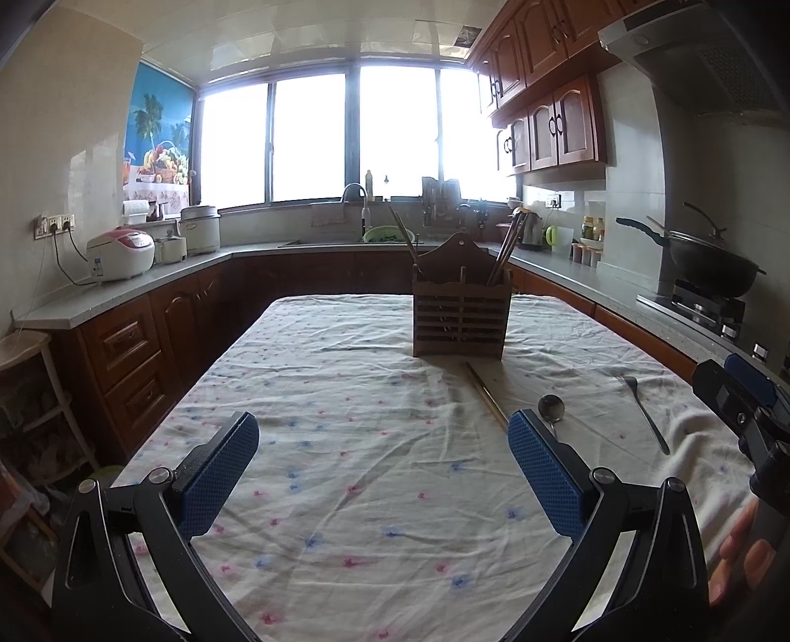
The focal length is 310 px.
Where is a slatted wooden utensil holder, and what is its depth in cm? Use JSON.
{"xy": [459, 315], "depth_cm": 43.1}
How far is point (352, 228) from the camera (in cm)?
200.6
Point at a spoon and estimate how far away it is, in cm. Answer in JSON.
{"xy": [549, 406], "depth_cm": 30.1}
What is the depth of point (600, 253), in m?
1.008
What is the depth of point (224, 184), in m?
2.068
